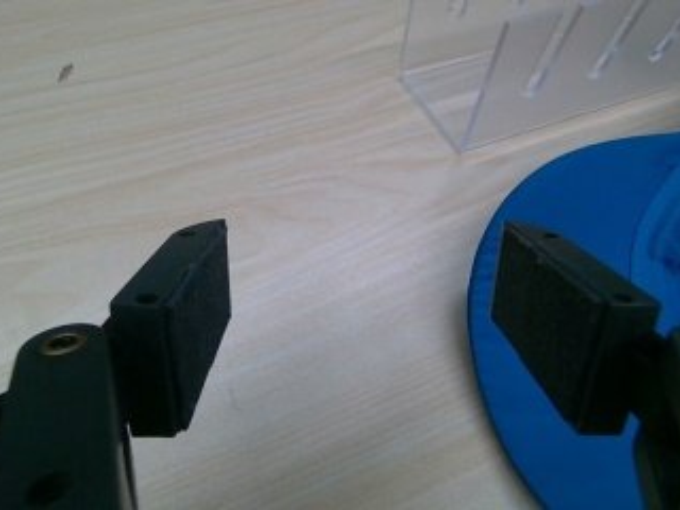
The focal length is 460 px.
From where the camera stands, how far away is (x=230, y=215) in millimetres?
201

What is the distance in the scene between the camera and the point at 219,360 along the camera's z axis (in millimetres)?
166

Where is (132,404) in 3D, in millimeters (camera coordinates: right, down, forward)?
(-34, 25, 75)

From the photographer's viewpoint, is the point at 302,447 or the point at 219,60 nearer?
the point at 302,447

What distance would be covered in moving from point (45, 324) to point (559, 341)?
0.567 ft

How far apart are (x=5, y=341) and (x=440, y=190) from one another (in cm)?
18.6

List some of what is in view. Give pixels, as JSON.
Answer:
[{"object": "blue cap", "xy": [627, 264]}]

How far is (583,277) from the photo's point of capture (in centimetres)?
8.1

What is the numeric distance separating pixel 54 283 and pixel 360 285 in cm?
12.0

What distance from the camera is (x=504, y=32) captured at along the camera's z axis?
6.77 inches

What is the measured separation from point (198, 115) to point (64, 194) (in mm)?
74

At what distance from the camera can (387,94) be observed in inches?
9.81

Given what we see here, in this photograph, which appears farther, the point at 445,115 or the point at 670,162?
the point at 445,115

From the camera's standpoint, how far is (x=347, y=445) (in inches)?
5.99

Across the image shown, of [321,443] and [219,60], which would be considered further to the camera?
[219,60]

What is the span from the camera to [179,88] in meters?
0.24

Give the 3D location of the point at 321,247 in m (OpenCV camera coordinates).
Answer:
(-0.008, -0.003, 0.194)

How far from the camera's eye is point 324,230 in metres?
0.20
